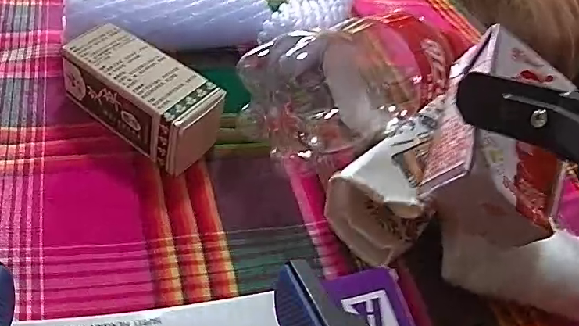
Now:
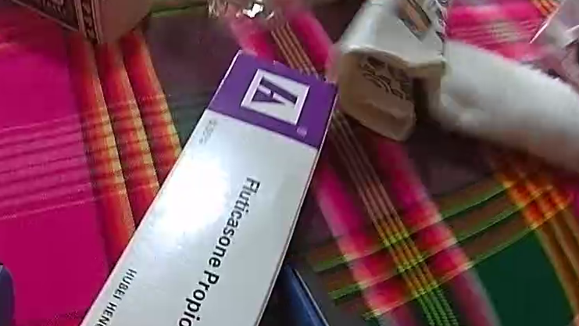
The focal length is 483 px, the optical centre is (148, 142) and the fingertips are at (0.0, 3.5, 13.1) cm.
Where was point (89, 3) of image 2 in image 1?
[166, 137]
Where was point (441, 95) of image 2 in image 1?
[446, 245]
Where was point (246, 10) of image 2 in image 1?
[301, 153]
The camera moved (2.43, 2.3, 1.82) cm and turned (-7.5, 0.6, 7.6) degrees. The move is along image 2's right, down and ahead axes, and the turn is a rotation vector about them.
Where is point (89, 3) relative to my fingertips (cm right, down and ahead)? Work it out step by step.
Match in image 1: (166, 137)
Lens distortion: too large to triangulate
Estimated depth: about 16.7 cm
Right of the camera: about -2.1 cm
Down from the camera: about -5.0 cm
From the fingertips = (right, down, depth) - fingertips = (-2.1, -5.0, 16.7) - (0.0, 3.5, 13.1) = (-2.1, -8.5, 3.6) cm
Between the fingers? no
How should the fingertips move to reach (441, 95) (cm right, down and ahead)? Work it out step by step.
Match in image 1: (446, 245)
Lens distortion: too large to triangulate
Estimated depth: about 14.6 cm
Right of the camera: about 10.3 cm
Down from the camera: about -1.6 cm
From the fingertips = (right, down, depth) - fingertips = (10.3, -1.6, 14.6) - (0.0, 3.5, 13.1) = (10.3, -5.1, 1.5) cm
Between the fingers? no
